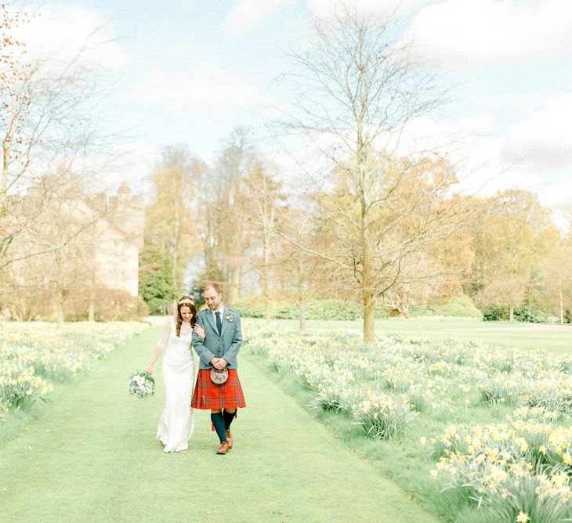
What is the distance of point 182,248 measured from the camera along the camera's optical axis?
5900cm

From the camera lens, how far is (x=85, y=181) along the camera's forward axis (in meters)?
16.8

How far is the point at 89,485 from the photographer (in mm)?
5875

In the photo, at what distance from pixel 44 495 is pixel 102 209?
16.8 metres

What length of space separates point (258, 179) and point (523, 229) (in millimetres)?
36945

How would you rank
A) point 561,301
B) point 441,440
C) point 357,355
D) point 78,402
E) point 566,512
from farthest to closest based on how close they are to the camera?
point 561,301
point 357,355
point 78,402
point 441,440
point 566,512

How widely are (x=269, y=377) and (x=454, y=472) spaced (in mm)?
9669

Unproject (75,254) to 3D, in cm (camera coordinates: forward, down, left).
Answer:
(2681, -28, 873)

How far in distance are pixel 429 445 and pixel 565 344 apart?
719 inches

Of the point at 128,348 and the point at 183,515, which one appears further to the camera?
the point at 128,348

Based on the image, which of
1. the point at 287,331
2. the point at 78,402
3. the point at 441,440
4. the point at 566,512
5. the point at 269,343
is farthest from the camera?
the point at 287,331

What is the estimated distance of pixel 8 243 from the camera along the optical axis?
13.8 meters

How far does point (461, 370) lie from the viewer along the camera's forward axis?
12445 mm

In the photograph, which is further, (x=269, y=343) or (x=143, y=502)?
(x=269, y=343)

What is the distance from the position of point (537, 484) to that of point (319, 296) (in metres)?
14.5

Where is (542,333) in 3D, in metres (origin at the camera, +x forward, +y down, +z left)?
(30.36, 3.41, -12.06)

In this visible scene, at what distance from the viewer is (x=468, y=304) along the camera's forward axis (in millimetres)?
52438

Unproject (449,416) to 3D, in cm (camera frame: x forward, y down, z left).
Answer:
(840, 201, -212)

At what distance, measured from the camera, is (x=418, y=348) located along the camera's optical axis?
16.9 meters

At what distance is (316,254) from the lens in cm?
1719

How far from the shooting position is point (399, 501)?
5.39m

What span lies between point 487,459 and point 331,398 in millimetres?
4322

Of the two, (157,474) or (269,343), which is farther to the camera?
(269,343)
